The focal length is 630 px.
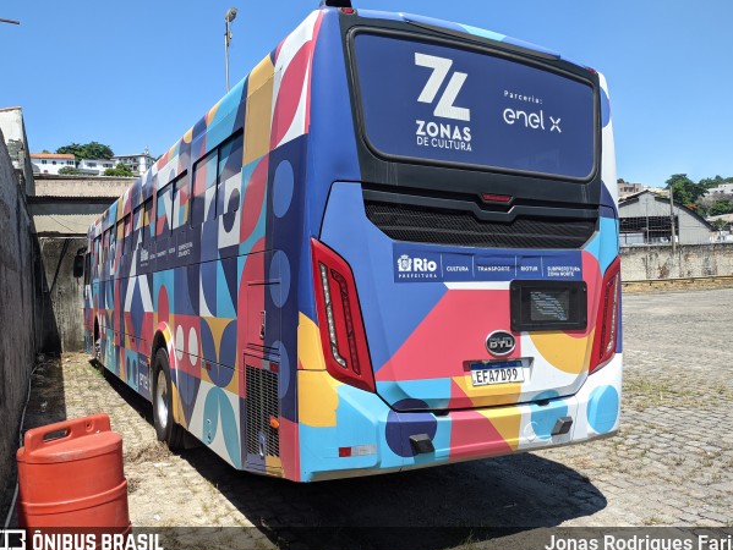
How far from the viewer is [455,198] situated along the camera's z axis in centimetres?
416

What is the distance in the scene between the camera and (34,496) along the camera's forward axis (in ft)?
11.3

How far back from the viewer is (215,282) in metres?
5.14

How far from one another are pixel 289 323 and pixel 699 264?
51440 millimetres

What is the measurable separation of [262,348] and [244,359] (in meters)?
0.38

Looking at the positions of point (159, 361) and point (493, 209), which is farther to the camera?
point (159, 361)

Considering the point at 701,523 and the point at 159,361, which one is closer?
the point at 701,523

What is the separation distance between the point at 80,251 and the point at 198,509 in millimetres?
12331

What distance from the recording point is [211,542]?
4.57m

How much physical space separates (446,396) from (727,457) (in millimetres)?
3812

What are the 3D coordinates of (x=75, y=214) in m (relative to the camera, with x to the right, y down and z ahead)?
(-11.14, -2.32, 24.17)

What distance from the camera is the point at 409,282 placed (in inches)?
154

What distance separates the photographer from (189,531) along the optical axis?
15.7ft

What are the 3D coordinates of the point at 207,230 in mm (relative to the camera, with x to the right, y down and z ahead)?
(-1369, -385, 5435)

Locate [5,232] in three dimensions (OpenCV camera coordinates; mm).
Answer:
(-4829, -566, 8459)

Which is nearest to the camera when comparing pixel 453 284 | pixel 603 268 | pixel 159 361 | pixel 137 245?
pixel 453 284

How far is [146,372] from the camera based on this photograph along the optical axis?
25.8 feet

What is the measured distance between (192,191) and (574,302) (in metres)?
3.59

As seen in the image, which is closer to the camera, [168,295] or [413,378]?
[413,378]

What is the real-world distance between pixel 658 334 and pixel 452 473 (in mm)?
13221

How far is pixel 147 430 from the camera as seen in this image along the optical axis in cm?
820

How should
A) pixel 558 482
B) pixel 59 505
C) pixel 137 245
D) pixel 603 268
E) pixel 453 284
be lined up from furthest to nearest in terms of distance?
pixel 137 245
pixel 558 482
pixel 603 268
pixel 453 284
pixel 59 505

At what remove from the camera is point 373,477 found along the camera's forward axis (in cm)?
593
